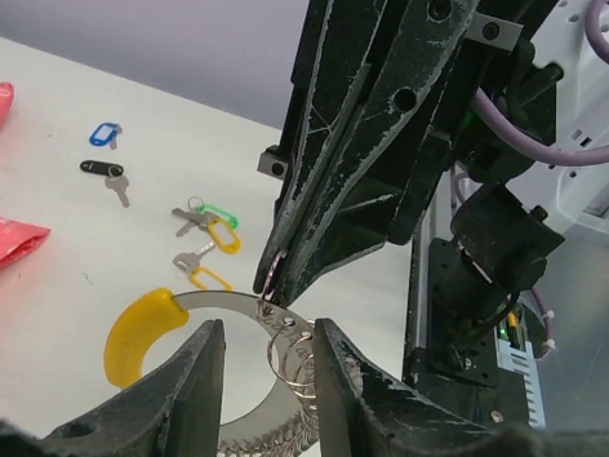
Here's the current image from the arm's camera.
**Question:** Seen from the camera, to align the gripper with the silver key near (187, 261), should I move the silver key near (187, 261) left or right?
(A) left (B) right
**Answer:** (B)

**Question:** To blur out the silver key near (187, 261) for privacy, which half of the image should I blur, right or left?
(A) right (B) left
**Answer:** (B)

